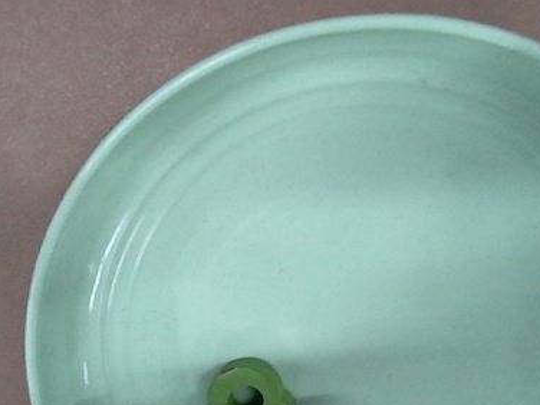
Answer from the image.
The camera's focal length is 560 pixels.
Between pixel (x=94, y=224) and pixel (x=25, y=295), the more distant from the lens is pixel (x=25, y=295).
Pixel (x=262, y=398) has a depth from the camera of 0.174m.
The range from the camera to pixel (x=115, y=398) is 0.179m.
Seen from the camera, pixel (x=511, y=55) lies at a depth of 0.133m.
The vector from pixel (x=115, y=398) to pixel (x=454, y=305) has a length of 0.113m.
